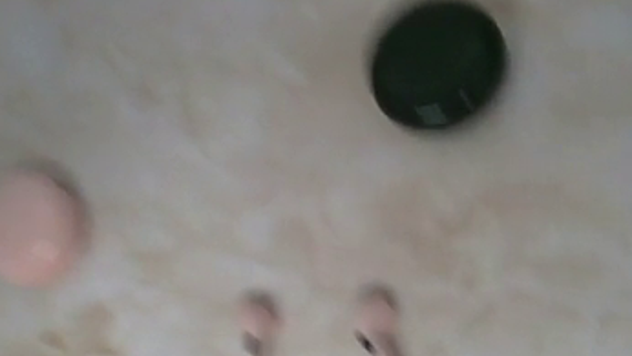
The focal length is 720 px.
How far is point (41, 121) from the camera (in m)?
0.33
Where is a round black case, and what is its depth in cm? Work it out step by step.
Pixel: (439, 62)
Edges: (387, 115), (488, 14)
Size in the image = sqrt((488 - 387)^2 + (115 - 14)^2) = 143 px
Real size: about 4.8 cm
Depth = focal length * real size / size in the image = 720 * 4.8 / 143 = 24.2 cm
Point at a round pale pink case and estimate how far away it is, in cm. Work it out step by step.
Pixel: (33, 223)
Edges: (6, 280), (56, 180)
Size in the image = sqrt((56 - 6)^2 + (280 - 180)^2) = 112 px
Real size: about 4.8 cm
Depth = focal length * real size / size in the image = 720 * 4.8 / 112 = 30.9 cm
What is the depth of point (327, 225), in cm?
27.4
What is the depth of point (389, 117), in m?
0.26
